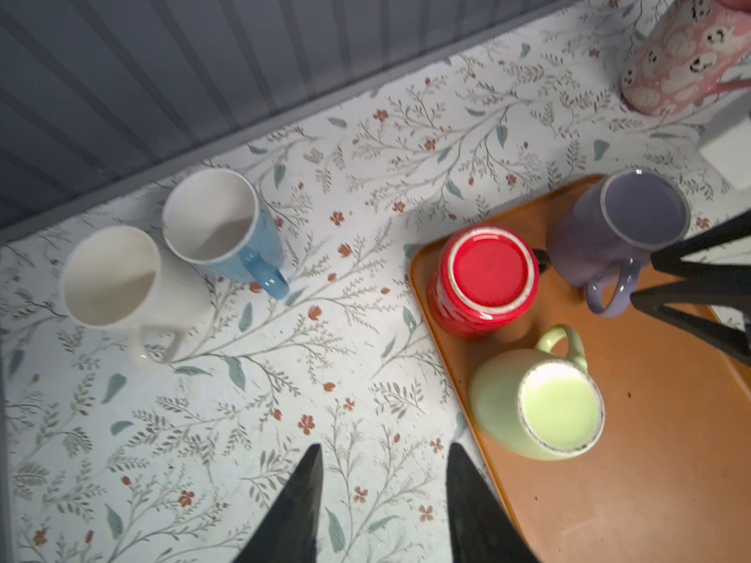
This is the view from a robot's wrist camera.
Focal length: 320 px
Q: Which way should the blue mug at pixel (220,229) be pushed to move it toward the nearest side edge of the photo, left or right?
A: left
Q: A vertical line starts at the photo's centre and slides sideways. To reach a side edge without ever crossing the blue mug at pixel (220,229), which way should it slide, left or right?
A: right
